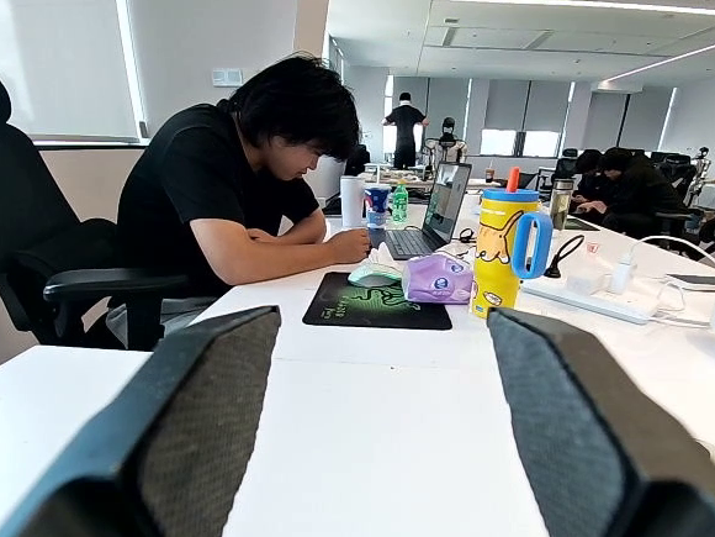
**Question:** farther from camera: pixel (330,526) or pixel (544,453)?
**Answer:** Pixel (330,526)

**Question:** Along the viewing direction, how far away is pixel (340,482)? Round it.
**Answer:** 29 centimetres

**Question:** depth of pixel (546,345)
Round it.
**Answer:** 7 centimetres

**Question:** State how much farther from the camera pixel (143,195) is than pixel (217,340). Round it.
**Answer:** 79 centimetres

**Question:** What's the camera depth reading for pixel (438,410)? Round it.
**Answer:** 38 centimetres

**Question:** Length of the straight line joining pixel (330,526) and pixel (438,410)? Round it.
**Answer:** 16 centimetres

